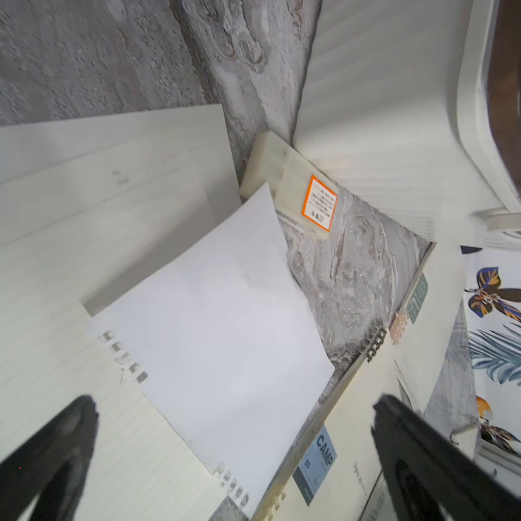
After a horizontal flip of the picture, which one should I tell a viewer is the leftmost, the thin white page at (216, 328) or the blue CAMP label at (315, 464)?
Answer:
the blue CAMP label
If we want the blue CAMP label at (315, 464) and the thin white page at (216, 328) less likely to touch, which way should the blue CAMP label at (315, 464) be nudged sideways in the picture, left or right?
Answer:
right
